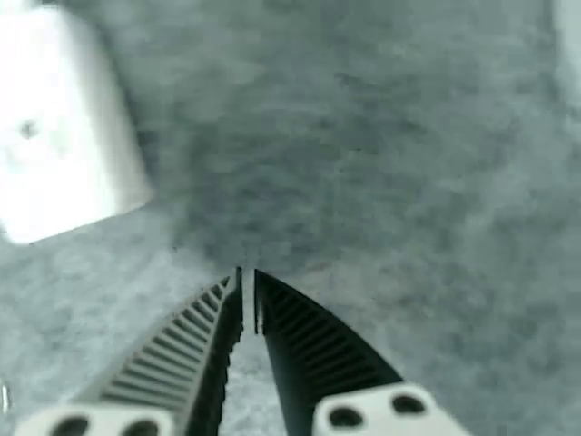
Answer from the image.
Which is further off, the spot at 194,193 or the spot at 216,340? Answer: the spot at 194,193
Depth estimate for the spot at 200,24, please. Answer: 0.105 metres
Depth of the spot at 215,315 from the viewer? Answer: 0.102 metres
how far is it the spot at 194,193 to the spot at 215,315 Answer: 0.036 metres
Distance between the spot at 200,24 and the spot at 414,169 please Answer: 0.068 metres
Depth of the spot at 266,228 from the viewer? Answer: 0.120 metres
